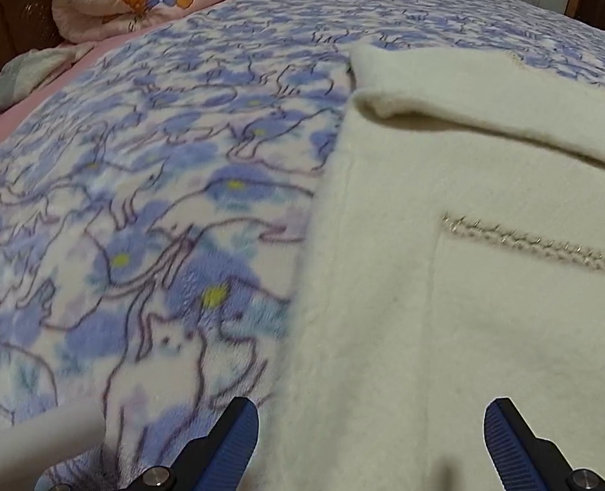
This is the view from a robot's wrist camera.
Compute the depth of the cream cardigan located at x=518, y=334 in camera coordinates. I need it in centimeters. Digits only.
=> 15.5
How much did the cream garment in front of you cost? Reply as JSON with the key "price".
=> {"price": "can't tell from the photo"}
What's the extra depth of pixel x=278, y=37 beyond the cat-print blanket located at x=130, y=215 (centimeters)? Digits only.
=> 28.2
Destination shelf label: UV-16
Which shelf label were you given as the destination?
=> Shelf label UV-16
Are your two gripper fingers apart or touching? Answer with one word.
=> Apart
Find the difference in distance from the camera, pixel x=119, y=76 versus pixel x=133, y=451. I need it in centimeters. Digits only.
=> 33.5
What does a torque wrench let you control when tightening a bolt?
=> The tightening torque applied
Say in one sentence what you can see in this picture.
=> A cream fleecy garment with a decorative trim lies on a blue and white blanket printed with cat outlines, with two dark gripper fingers at the bottom of the view.
